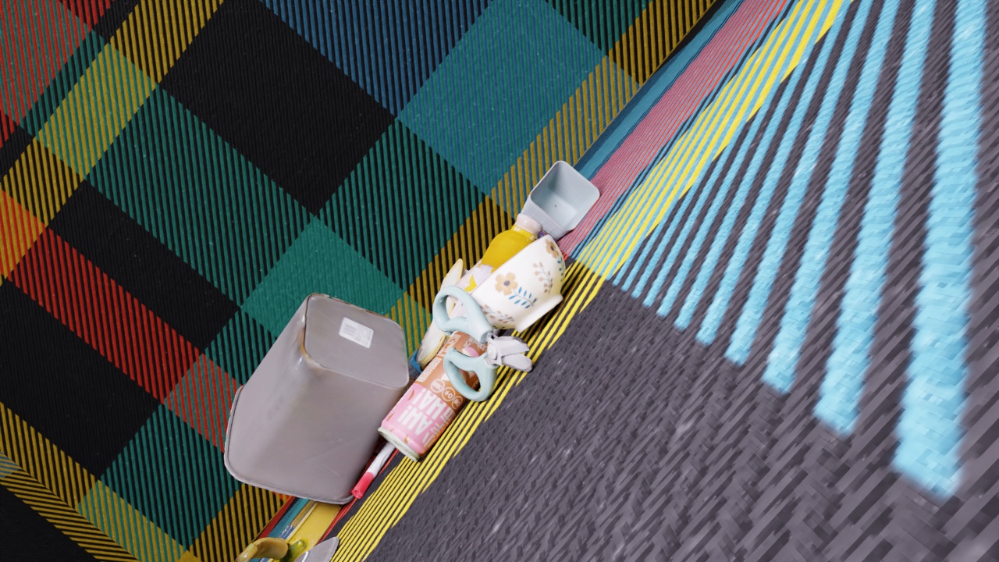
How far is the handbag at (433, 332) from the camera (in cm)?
114.7
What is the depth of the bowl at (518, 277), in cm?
71.4
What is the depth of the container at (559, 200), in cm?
118.1
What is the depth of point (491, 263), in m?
0.906
